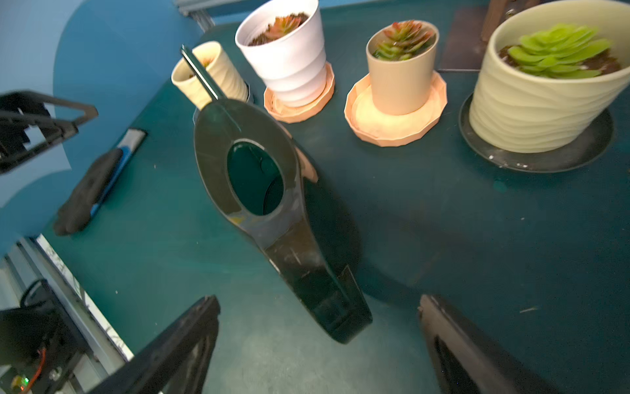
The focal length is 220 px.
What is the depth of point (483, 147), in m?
0.268
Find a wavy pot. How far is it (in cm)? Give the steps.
Pixel: (287, 62)
Opposite edges: (245, 57), (324, 49)
Span in the image = √((324 - 245)² + (57 - 49)²) = 79 px
Actual span ≈ 12.2 cm
Depth = focal length · actual span / span in the image = 220 · 12.2 / 79 = 34.0 cm
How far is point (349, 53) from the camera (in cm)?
45.3
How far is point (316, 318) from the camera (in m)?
0.135
